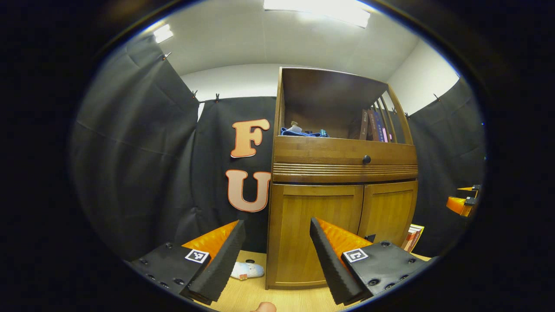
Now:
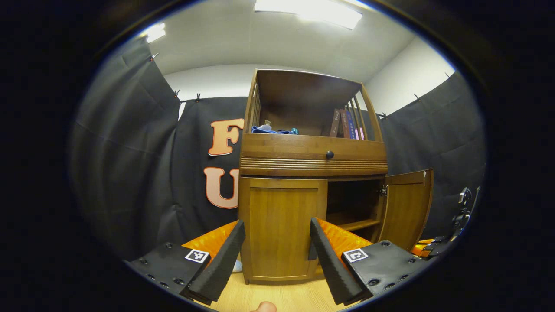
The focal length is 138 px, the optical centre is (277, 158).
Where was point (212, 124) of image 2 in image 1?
[234, 124]
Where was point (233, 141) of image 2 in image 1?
[256, 142]
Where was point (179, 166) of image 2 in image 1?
[199, 168]
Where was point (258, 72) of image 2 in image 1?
[283, 70]
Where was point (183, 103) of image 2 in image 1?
[202, 103]
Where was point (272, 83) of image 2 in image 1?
[297, 82]
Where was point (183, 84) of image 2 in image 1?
[203, 84]
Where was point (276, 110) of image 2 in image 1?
[302, 111]
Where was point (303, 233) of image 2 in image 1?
hidden
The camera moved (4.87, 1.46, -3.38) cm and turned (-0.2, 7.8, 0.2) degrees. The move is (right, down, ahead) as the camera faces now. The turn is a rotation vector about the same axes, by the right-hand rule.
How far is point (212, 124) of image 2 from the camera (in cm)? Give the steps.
Match in image 1: (234, 124)
Lens distortion: too large to triangulate
Estimated depth ~ 96.5 cm
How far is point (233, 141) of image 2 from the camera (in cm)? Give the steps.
Match in image 1: (256, 142)
Lens distortion: small
Without the rotation = (256, 142) rotated by (0.2, -7.8, -0.2) degrees = (236, 141)
Disparity in x = 236 - 233 = 3 px, too small to triangulate
Estimated depth ~ 92.6 cm
